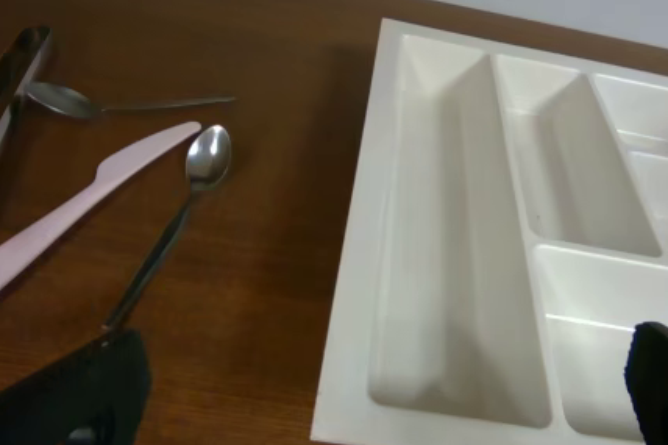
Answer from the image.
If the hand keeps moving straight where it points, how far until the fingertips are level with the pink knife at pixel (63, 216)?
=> around 16.0 cm
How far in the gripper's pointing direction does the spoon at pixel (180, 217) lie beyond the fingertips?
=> around 17.7 cm
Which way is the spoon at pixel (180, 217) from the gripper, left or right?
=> left
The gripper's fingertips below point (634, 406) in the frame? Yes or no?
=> no
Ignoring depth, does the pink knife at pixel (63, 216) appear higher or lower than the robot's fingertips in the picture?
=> higher
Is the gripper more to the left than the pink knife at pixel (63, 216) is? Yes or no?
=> no
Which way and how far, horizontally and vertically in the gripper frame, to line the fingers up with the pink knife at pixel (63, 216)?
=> 17.5 cm to the left and 6.7 cm down
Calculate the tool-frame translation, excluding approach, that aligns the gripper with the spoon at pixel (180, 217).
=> 12.1 cm to the left and 7.8 cm down
